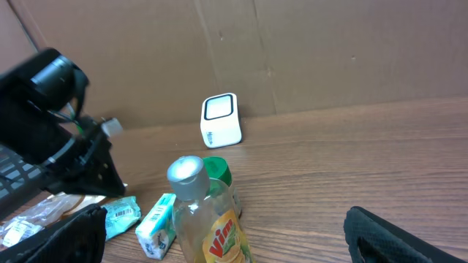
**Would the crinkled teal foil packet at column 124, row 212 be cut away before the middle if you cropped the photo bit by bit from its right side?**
no

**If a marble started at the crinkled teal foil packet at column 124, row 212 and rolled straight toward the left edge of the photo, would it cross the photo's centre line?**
no

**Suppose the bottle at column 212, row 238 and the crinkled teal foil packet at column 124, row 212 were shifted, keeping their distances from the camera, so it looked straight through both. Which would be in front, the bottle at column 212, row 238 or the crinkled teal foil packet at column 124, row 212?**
the bottle

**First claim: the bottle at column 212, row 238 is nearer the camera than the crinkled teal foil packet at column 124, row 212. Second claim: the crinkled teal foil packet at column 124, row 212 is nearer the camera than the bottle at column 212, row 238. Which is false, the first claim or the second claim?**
the second claim

